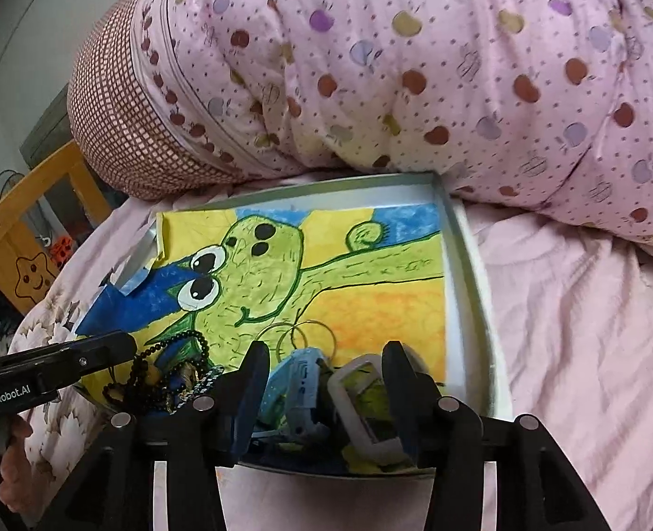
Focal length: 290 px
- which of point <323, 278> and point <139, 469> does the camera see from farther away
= point <323, 278>
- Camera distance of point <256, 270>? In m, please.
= 0.269
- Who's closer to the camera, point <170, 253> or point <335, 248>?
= point <335, 248>
